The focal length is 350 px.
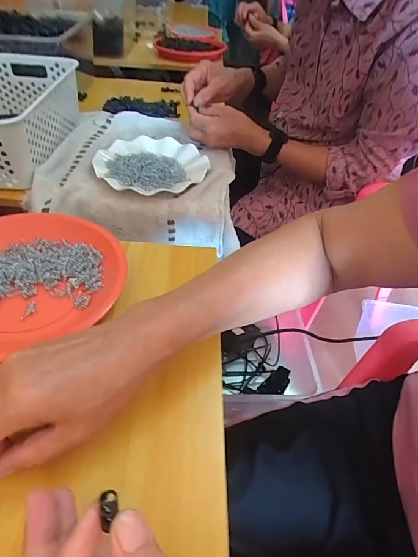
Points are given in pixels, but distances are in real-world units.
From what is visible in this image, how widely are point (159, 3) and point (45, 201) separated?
5.284 ft

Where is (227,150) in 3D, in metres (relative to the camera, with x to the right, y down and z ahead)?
(0.034, -0.245, 0.673)

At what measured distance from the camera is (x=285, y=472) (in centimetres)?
37.6

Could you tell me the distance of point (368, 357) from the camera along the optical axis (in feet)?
1.593

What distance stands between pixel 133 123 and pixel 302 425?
0.643m

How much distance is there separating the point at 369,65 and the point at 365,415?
0.491 metres

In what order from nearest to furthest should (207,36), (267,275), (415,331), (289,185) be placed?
1. (267,275)
2. (415,331)
3. (289,185)
4. (207,36)

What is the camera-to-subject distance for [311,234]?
32.7 centimetres

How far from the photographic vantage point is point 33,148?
53.3 cm

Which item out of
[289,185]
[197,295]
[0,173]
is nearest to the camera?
[197,295]

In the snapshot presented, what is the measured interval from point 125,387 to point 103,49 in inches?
49.92

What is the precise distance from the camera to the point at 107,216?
1.781ft

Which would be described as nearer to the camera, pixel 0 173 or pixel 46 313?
pixel 46 313

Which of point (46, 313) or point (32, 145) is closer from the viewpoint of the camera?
point (46, 313)

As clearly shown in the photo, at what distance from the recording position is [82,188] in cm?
53.6

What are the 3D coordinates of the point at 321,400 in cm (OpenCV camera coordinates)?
(15.0, 16.3, 47.0)

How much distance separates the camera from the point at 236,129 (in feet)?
2.082

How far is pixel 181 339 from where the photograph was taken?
0.252 meters

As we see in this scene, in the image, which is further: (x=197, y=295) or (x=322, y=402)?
(x=322, y=402)

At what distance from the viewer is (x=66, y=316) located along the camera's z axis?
13.41 inches

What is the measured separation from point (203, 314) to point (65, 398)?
0.108 metres

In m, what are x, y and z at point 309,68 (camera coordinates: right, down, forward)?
(0.191, -0.399, 0.669)

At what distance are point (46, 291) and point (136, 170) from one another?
0.894ft
